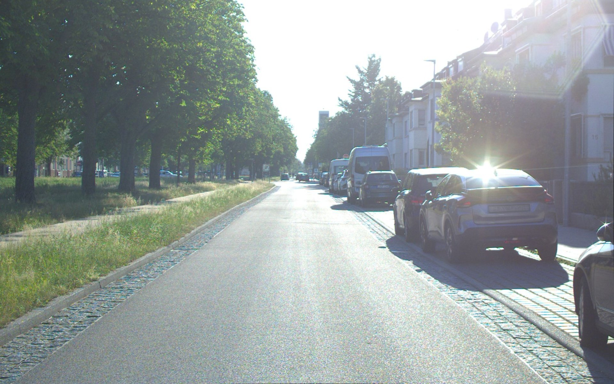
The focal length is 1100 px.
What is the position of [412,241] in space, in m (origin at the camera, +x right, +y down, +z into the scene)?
(2.41, 1.19, 24.54)

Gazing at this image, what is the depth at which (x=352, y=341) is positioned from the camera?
382 inches

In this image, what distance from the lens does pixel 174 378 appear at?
8.11 m

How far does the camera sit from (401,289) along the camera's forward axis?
14.2 metres

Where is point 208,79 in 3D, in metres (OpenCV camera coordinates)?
(-4.39, -4.90, 49.72)

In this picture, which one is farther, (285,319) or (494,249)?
(494,249)

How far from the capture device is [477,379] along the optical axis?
8.16 meters

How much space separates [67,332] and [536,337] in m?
4.50

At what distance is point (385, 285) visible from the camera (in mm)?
14590

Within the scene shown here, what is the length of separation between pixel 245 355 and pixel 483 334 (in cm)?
256

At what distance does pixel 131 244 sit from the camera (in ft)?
67.8

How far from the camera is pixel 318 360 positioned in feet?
28.8

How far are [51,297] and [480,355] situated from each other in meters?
5.00

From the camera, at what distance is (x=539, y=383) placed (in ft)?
26.5

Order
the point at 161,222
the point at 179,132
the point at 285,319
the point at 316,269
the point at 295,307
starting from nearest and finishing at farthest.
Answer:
the point at 285,319 < the point at 295,307 < the point at 316,269 < the point at 161,222 < the point at 179,132

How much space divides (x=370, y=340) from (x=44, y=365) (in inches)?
116

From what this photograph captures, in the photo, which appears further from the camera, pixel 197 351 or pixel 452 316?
pixel 452 316

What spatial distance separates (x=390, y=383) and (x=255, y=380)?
0.98 meters

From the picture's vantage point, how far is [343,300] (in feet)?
41.9

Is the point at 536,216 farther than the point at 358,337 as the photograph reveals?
Yes

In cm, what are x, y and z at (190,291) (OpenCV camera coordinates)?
(-147, 132, 1404)

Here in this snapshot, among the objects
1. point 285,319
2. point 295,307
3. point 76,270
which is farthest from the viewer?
point 76,270

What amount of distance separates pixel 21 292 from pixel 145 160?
43.3 meters
